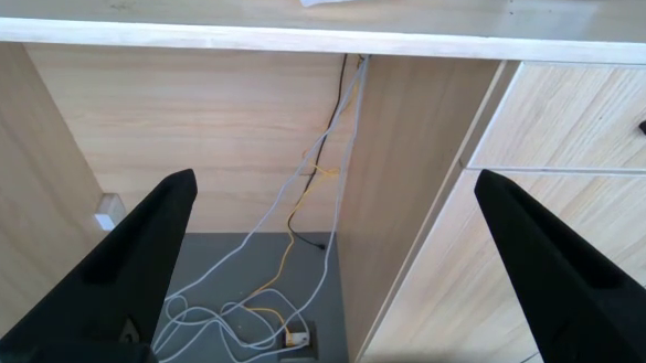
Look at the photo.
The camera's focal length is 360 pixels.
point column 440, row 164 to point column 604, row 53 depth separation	5.9 inches.
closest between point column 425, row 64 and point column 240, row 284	Point column 425, row 64.
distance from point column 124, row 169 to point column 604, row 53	43.6 inches.
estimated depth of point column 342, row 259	45.2 inches.
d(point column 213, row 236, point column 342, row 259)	18.4 inches.
